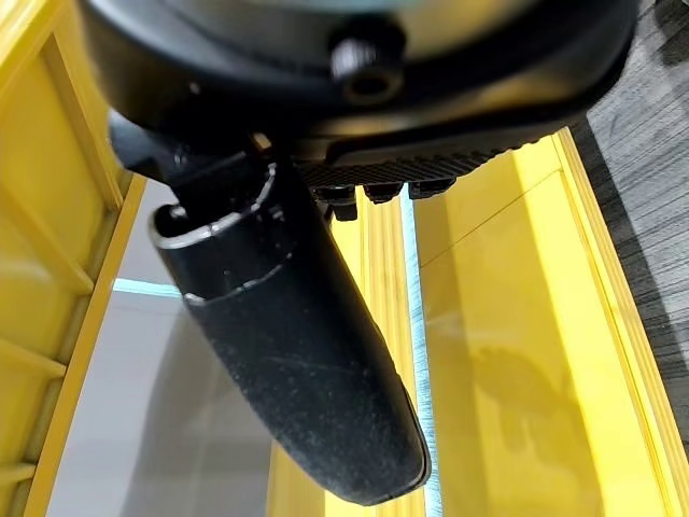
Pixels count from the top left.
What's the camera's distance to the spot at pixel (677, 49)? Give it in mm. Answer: Roughly 577 millimetres.
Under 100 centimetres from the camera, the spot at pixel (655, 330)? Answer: Yes.
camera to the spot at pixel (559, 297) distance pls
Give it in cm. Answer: Roughly 49.9 centimetres.
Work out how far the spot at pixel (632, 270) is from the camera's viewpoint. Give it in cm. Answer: Roughly 61.3 centimetres.
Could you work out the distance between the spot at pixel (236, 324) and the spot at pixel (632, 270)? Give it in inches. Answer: Roughly 31.1 inches.
